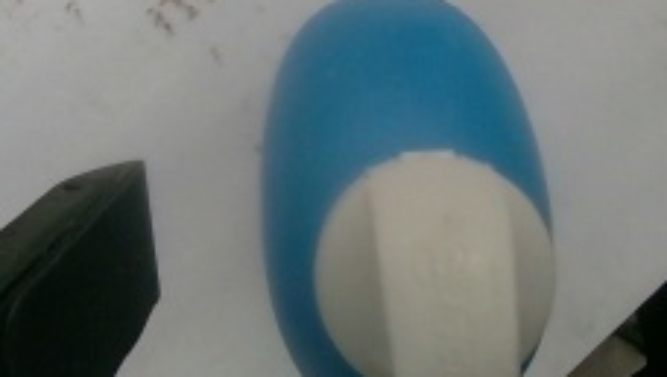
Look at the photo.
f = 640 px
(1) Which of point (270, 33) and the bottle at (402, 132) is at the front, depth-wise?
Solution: the bottle at (402, 132)
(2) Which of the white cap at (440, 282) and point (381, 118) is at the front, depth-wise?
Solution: the white cap at (440, 282)
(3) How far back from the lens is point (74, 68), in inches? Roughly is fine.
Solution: around 11 inches
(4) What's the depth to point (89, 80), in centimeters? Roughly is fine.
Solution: around 27 centimeters
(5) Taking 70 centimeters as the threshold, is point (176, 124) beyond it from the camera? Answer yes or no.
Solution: no
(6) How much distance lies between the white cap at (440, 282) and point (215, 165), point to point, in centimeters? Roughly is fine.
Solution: around 21 centimeters
